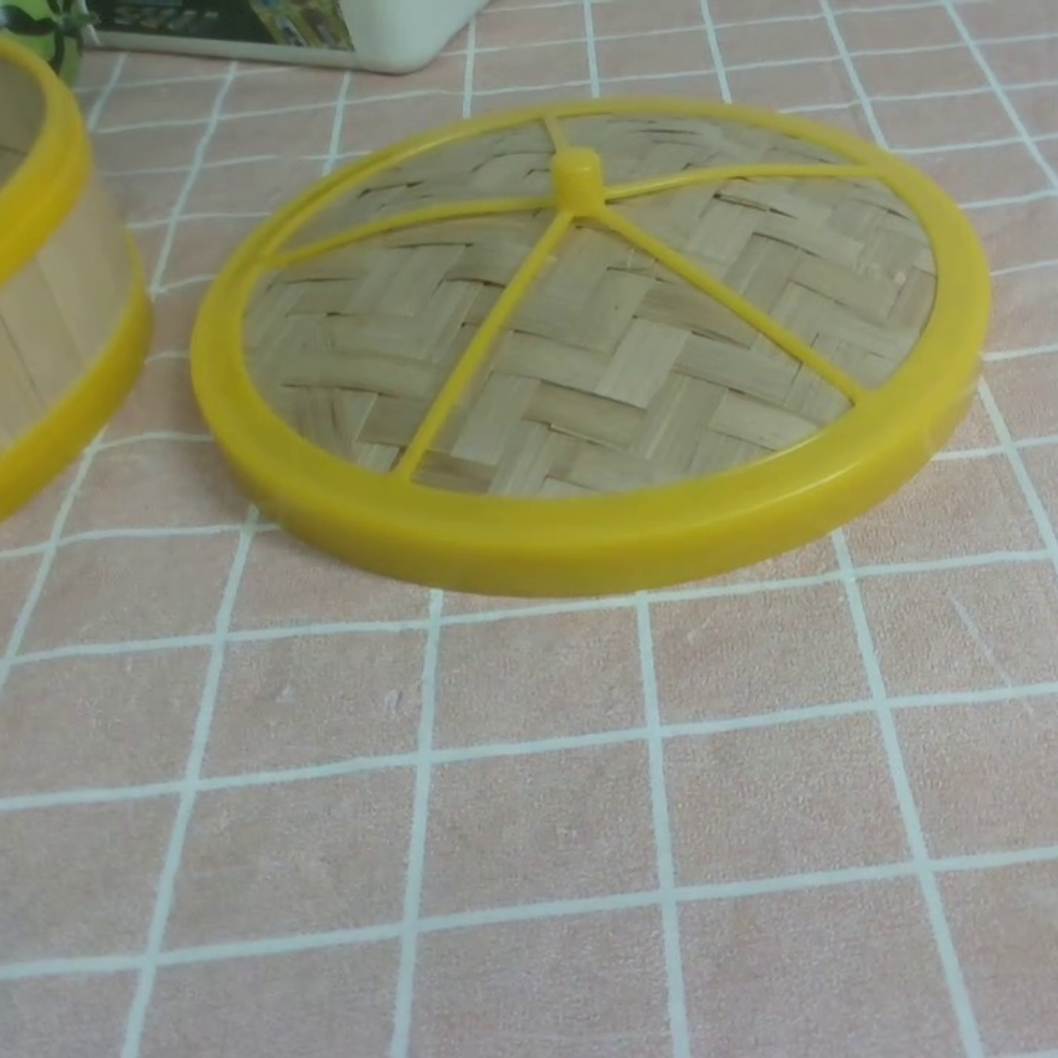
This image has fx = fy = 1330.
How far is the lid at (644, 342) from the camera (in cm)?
35.3
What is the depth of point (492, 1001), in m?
0.238
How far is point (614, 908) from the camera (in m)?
0.250
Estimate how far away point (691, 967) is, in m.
0.240
